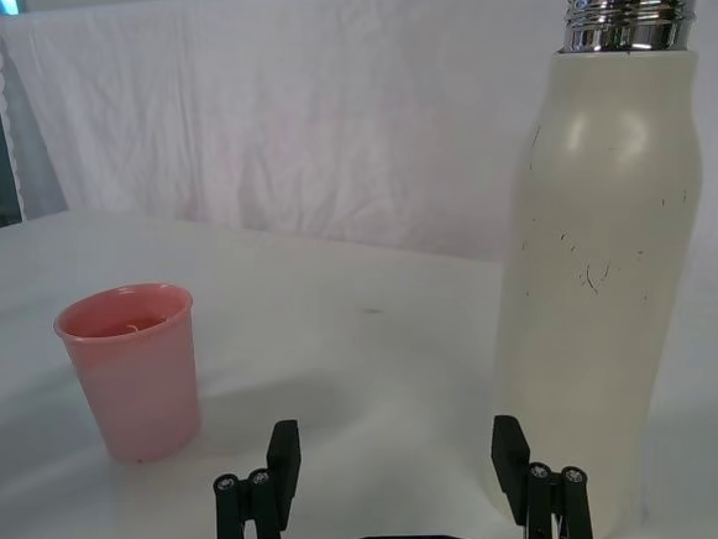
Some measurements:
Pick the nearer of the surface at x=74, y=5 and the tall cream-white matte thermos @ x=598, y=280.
tall cream-white matte thermos @ x=598, y=280

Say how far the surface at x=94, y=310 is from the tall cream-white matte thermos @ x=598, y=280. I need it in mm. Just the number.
261

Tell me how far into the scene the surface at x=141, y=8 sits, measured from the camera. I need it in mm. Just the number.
725

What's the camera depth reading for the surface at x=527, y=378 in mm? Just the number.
198

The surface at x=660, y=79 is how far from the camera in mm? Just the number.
145

